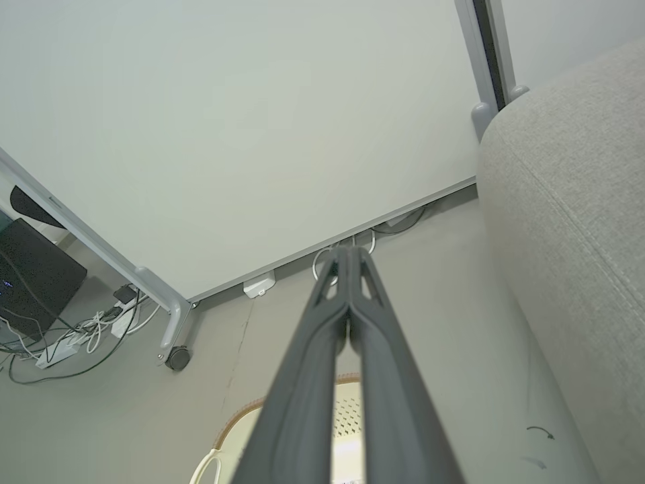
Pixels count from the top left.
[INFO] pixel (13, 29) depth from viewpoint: 23.4 inches
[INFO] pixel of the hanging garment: no hanging garment in this image
